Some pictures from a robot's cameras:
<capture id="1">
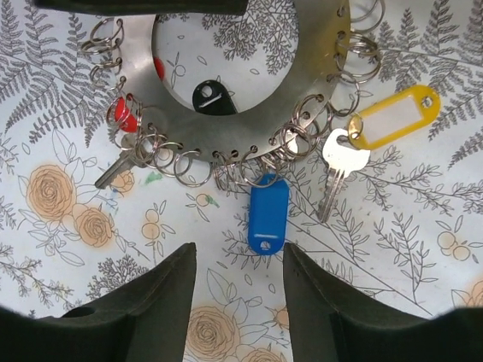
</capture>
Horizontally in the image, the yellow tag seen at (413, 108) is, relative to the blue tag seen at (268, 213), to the right.
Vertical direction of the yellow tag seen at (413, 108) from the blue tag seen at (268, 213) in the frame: up
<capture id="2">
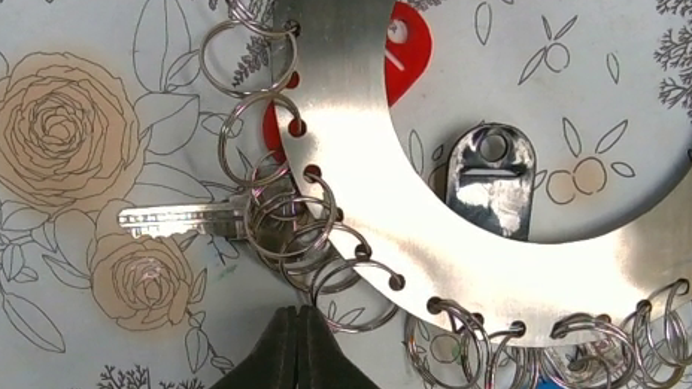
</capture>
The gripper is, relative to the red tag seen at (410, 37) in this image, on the left.
